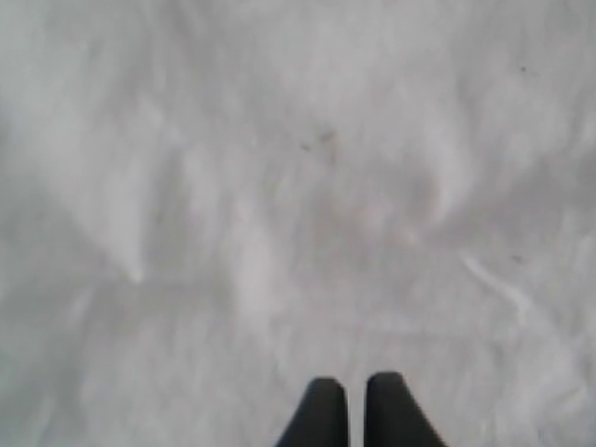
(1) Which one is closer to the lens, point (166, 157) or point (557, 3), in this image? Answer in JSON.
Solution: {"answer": "point (557, 3)"}
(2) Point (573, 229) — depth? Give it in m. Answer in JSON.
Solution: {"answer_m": 0.146}
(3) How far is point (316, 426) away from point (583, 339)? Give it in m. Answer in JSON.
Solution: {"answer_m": 0.074}
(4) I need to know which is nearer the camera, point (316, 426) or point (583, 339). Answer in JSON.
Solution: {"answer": "point (316, 426)"}
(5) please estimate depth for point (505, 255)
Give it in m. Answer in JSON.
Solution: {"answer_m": 0.152}
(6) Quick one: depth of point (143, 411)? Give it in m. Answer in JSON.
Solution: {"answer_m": 0.197}
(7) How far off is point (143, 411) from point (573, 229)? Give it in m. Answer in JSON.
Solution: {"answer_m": 0.122}
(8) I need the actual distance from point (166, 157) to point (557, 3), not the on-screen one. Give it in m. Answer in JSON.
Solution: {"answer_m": 0.108}
